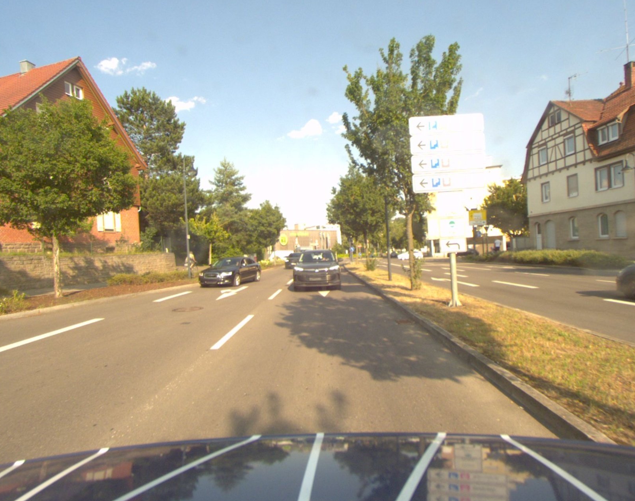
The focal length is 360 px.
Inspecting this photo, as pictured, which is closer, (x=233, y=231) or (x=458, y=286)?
(x=458, y=286)

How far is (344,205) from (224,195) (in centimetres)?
1957

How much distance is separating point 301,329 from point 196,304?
18.7ft

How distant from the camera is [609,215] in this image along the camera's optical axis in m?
22.3

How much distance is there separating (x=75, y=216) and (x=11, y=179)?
322 cm

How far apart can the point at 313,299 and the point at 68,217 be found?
386 inches

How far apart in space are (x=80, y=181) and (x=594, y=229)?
93.9 ft

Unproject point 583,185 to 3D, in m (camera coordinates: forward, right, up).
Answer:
(24.31, 18.08, 4.42)

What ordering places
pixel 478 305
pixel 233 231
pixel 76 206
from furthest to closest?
pixel 233 231 > pixel 76 206 > pixel 478 305

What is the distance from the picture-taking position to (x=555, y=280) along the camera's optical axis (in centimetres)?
1554

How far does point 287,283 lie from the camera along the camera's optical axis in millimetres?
19230

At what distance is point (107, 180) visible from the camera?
42.9 feet

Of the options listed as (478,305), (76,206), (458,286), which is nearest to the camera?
(478,305)

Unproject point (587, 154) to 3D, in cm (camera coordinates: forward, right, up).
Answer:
(2372, 1787, 636)

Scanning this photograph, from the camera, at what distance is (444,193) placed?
8.06 metres

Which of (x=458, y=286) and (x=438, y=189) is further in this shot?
(x=458, y=286)

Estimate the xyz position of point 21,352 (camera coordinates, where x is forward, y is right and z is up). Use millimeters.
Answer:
(6606, -5422, -1875)

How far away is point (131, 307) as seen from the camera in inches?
461

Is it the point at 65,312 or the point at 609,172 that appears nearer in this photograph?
the point at 65,312

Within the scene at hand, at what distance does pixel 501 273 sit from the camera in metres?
20.5

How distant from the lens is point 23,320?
32.1ft

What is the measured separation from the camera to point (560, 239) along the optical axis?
2683 centimetres

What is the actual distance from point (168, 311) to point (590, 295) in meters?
12.9
